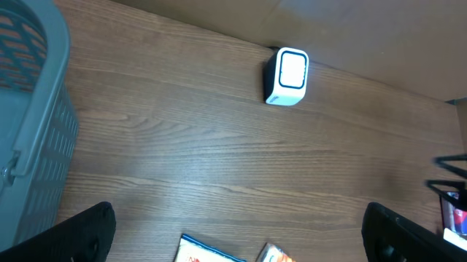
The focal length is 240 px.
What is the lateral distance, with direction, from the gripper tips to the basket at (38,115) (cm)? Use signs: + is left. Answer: 16.8
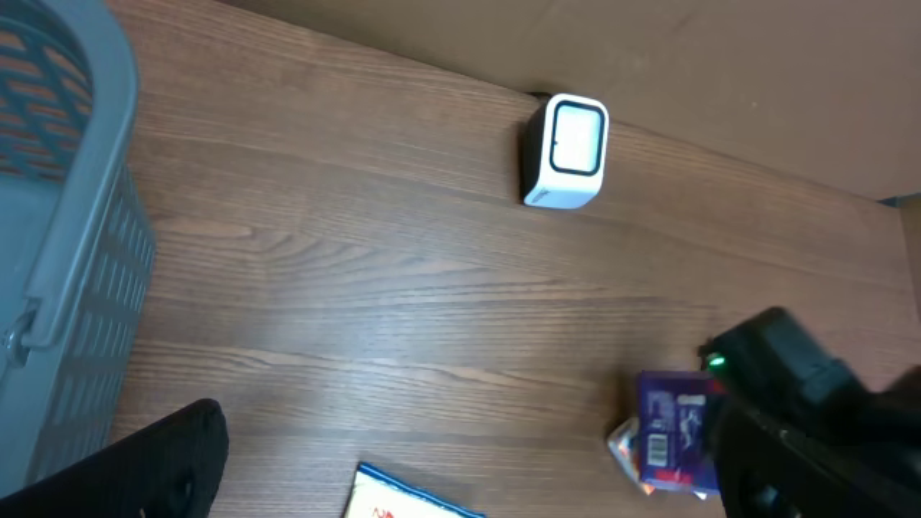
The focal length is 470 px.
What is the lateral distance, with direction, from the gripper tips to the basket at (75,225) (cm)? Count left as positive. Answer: 16.8
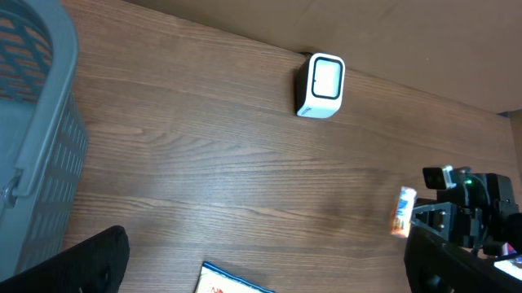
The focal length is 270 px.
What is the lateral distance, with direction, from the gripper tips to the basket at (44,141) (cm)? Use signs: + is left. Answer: 16.6
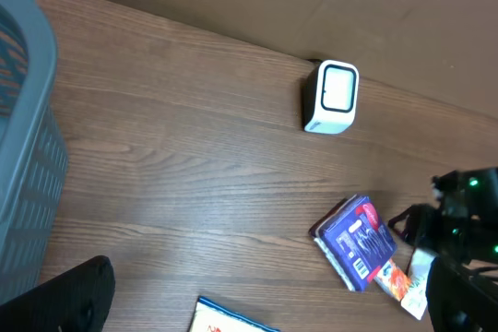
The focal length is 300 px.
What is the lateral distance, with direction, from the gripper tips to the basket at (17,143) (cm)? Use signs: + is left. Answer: 16.8
